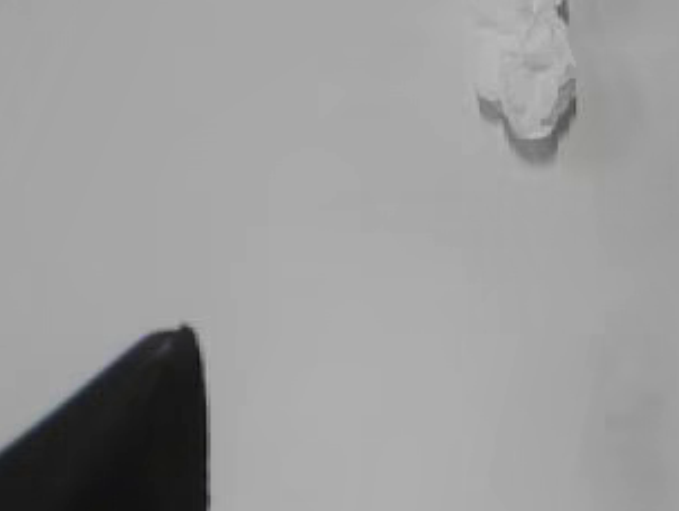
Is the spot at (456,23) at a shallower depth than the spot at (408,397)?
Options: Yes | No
No
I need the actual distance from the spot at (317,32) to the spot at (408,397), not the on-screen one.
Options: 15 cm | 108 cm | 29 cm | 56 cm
15 cm
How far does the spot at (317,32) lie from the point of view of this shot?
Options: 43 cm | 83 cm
43 cm
